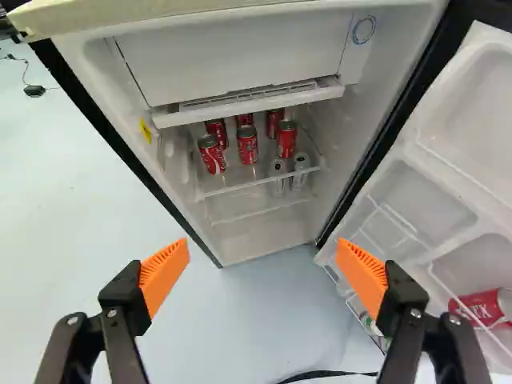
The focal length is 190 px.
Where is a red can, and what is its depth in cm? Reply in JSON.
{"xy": [246, 134], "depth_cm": 50.5}
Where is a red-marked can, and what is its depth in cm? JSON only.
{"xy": [274, 115], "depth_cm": 56.5}
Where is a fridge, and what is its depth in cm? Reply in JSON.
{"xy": [394, 87], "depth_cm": 30.6}
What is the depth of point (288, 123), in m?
0.521
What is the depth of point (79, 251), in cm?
83.1
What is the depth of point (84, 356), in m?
0.094
